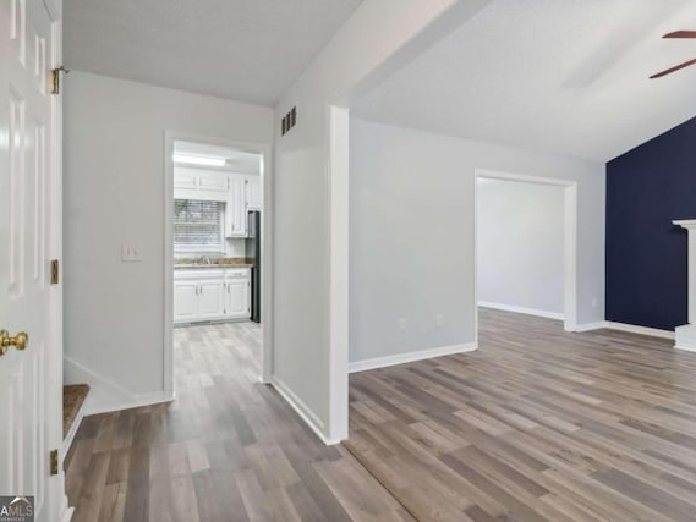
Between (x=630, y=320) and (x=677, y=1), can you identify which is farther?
(x=630, y=320)

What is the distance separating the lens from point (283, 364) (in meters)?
3.14

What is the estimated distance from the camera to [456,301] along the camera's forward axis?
4.32 metres

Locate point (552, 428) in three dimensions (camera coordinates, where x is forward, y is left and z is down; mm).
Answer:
(2505, -1368, 1122)

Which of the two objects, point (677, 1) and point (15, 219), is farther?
point (677, 1)

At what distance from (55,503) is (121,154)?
2.28 meters

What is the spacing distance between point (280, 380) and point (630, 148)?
5736 mm

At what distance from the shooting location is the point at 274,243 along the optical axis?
336cm

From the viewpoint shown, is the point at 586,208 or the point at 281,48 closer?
the point at 281,48

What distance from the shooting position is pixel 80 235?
2.72m

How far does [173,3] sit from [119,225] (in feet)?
5.26

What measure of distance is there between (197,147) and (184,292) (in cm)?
221

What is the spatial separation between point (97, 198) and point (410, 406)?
9.27ft

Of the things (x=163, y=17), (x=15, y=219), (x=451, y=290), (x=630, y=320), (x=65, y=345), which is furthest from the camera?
(x=630, y=320)

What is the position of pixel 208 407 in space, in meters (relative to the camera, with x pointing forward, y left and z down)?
(2.84, 1.06, 1.12)

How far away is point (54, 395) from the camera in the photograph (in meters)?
1.54

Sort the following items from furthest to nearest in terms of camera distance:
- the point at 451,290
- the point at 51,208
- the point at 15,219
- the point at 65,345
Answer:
the point at 451,290
the point at 65,345
the point at 51,208
the point at 15,219

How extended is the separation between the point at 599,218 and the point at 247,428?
5772 millimetres

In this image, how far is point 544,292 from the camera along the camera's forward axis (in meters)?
6.46

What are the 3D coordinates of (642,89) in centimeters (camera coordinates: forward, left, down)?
(396, -312, -181)

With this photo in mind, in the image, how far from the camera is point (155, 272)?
9.68ft

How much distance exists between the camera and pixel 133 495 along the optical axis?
1811 millimetres

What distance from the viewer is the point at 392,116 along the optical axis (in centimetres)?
375
